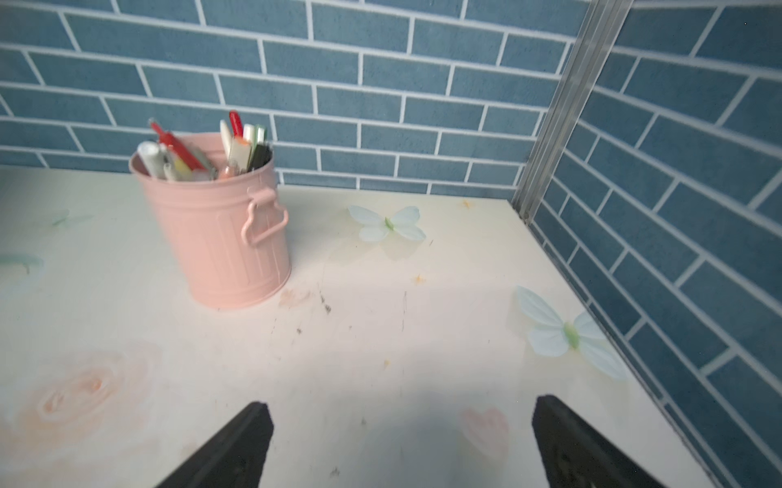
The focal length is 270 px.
Q: How much reach is still needed along the approach axis to get level with the pink pen cup @ (220, 236)? Tell me briefly.
A: 12.7 centimetres ahead.
Q: Please give the horizontal and the vertical move that line up the jaws with the pink pen cup @ (220, 236). Answer in a sentence.
A: The move is 13.2 centimetres left and 0.4 centimetres up.
